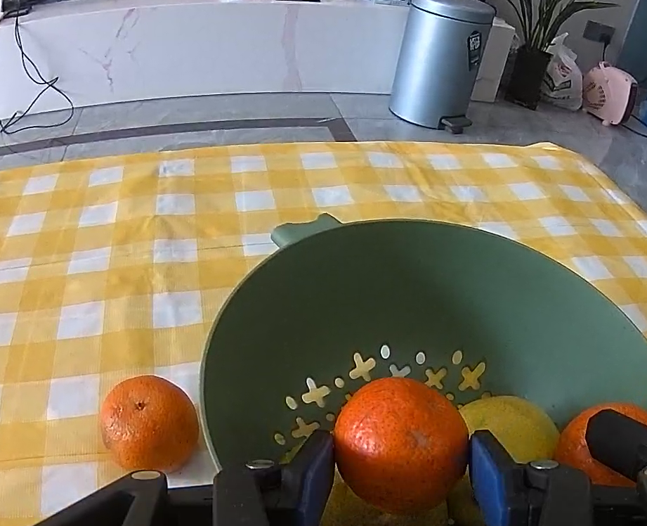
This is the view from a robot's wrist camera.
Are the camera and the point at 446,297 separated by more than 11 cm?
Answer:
yep
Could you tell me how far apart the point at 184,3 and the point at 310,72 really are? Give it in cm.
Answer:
46.0 cm
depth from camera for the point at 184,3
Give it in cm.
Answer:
135.8 cm
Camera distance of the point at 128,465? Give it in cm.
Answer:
20.7 cm
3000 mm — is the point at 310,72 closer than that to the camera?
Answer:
yep
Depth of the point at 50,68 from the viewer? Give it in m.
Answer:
1.349 m
